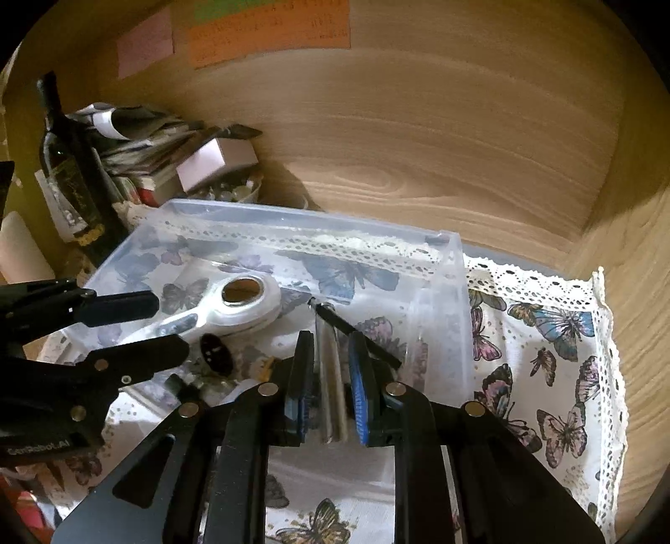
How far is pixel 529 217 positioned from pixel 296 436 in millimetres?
324

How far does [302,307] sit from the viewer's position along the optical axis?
21.3cm

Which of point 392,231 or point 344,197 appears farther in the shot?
point 344,197

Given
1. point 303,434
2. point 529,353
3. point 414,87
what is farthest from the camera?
point 414,87

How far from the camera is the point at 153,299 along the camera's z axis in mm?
137

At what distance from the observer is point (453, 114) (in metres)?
0.196

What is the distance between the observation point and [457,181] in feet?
0.805

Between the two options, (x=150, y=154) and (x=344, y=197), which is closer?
(x=150, y=154)

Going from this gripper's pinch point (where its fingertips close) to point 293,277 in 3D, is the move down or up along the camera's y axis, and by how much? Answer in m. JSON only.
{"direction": "up", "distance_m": 0.037}

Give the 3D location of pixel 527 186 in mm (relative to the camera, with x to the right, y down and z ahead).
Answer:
(222, -102, 212)

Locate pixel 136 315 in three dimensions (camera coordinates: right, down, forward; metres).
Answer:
(-0.122, 0.024, 0.129)

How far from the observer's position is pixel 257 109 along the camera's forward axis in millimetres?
250

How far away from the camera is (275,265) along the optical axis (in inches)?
9.73

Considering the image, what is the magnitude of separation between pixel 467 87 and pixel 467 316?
0.218 m

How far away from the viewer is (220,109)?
10.10 inches

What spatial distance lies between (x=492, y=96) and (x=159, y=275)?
388mm

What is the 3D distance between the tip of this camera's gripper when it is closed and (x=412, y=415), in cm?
6.7

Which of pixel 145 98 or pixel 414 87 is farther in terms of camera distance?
pixel 145 98

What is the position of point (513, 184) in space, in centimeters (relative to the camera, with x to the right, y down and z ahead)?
(20.4, -10.4, 21.9)

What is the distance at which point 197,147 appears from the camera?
0.758 ft

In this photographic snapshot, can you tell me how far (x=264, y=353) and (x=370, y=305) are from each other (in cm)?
9.4

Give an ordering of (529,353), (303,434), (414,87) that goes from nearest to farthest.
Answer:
(303,434), (529,353), (414,87)

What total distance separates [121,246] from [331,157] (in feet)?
0.771

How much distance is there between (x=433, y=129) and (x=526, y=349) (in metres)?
0.229

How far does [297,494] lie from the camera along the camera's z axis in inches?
4.50

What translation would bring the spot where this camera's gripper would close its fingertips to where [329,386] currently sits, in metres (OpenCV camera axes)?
(-0.001, 0.011, -0.023)

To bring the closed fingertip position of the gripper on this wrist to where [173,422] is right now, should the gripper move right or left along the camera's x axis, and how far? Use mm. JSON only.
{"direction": "left", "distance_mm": 47}
